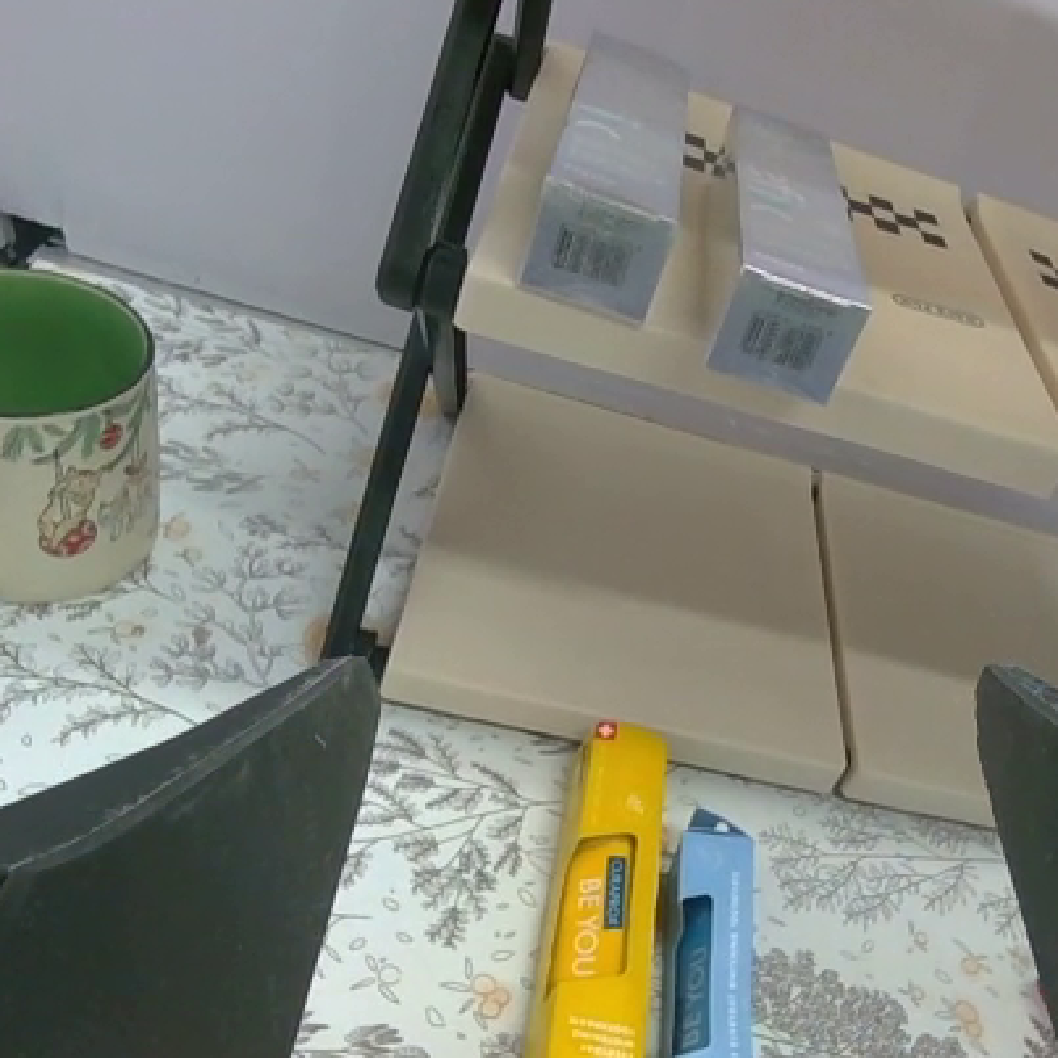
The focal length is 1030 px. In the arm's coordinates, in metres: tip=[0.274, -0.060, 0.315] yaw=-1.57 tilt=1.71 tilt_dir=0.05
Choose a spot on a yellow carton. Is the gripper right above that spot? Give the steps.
Yellow carton: at (584, 1051)
Spot straight below the gripper: below the picture
Gap right in the picture ≈ 0.058 m
Gap up in the picture ≈ 0.059 m
Picture right, in the arm's axes = (cos(yaw), sin(yaw)) = (cos(-1.57), sin(-1.57)) = (0.001, -1.000)
Picture up, in the arm's axes = (-sin(yaw), cos(yaw)) = (1.000, 0.001)
Move = gap right * picture right + gap up * picture up = 0.058 * (0.001, -1.000) + 0.059 * (1.000, 0.001) = (0.059, -0.058) m
Goal = tip + move = (0.274, -0.060) + (0.059, -0.058) = (0.333, -0.118) m
Length of the move = sqrt(0.059^2 + (-0.058)^2) = 0.083 m
Lined up (within 0.02 m)? 0.083 >= 0.02, so no
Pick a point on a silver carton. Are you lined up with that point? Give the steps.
Silver carton: at (607, 219)
Spot straight below the gripper: below the picture
Gap right in the picture ≈ -0.015 m
Gap up in the picture ≈ 0.205 m
Picture right, in the arm's axes = (cos(yaw), sin(yaw)) = (cos(-1.57), sin(-1.57)) = (0.001, -1.000)
Picture up, in the arm's axes = (-sin(yaw), cos(yaw)) = (1.000, 0.001)
Move = gap right * picture right + gap up * picture up = -0.015 * (0.001, -1.000) + 0.205 * (1.000, 0.001) = (0.205, 0.015) m
Goal = tip + move = (0.274, -0.060) + (0.205, 0.015) = (0.479, -0.045) m
Length of the move = sqrt(0.205^2 + 0.015^2) = 0.206 m
Lined up (within 0.02 m)? 0.206 >= 0.02, so no
